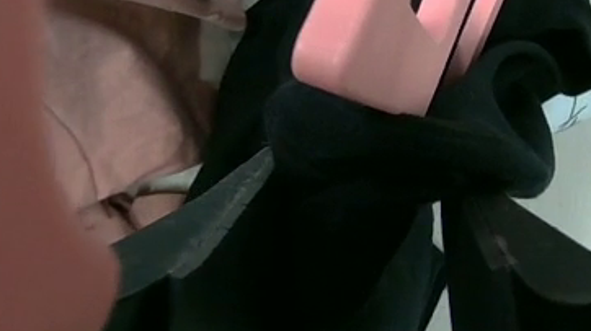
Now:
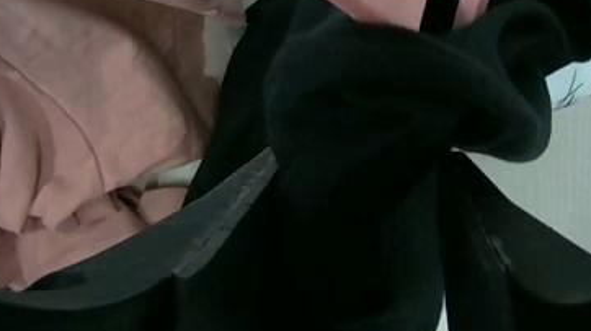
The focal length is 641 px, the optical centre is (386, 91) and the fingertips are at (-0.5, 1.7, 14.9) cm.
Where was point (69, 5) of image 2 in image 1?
[66, 12]
